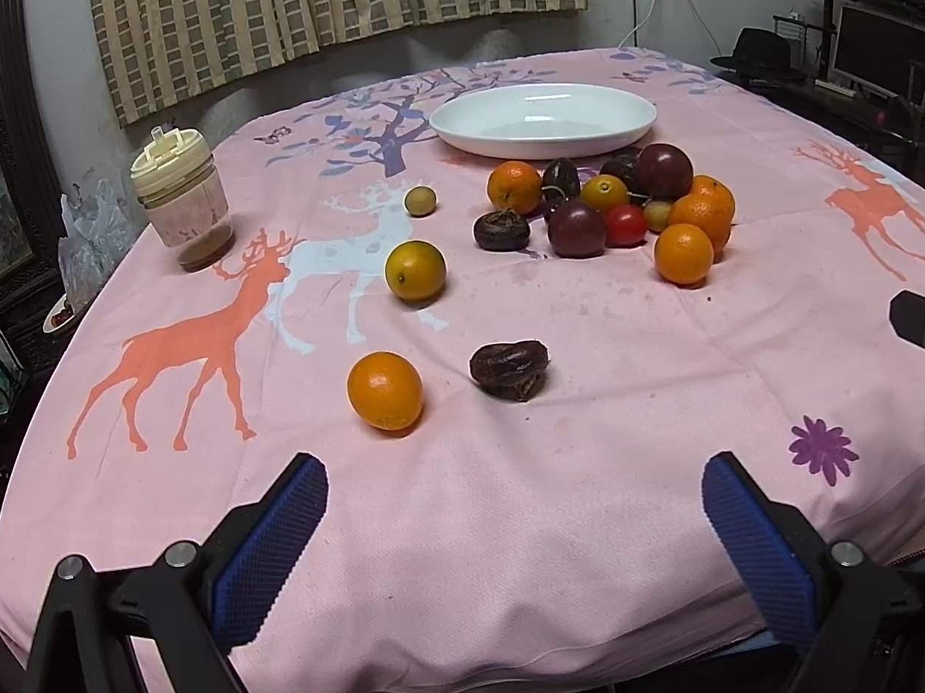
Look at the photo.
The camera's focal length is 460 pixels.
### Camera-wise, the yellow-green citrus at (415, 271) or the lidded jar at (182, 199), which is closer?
yellow-green citrus

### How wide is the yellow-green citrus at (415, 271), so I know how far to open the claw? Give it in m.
0.037

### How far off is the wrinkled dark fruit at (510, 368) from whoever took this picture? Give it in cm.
20.9

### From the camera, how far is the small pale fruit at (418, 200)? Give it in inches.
14.3

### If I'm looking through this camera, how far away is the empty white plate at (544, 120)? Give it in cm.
52.5

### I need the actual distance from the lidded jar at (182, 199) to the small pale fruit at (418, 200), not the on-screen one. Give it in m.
0.215

